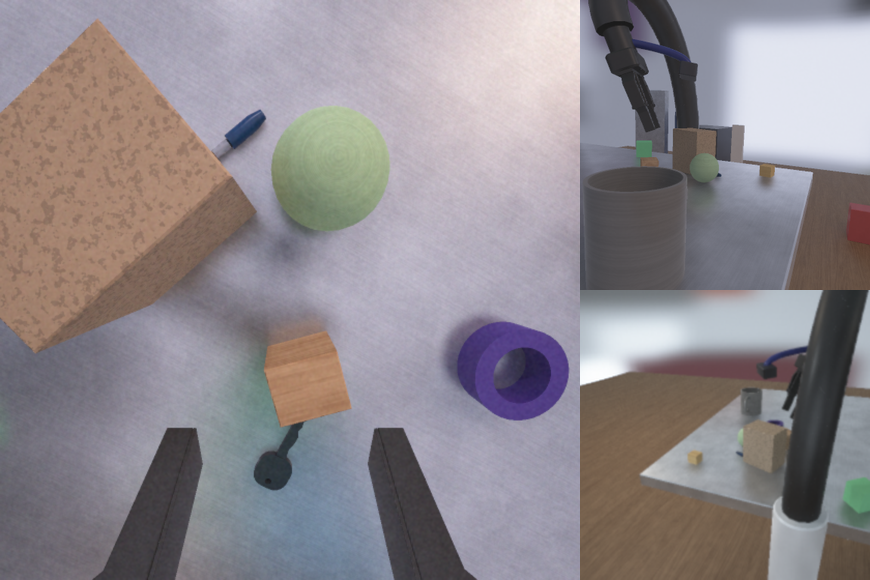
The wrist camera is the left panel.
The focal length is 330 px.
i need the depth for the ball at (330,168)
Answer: 5.2 inches
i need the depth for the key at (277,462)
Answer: 7.9 inches
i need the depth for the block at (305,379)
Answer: 6.2 inches
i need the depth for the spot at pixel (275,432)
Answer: 8.0 inches
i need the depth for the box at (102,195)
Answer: 3.7 inches
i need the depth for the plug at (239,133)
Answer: 6.8 inches
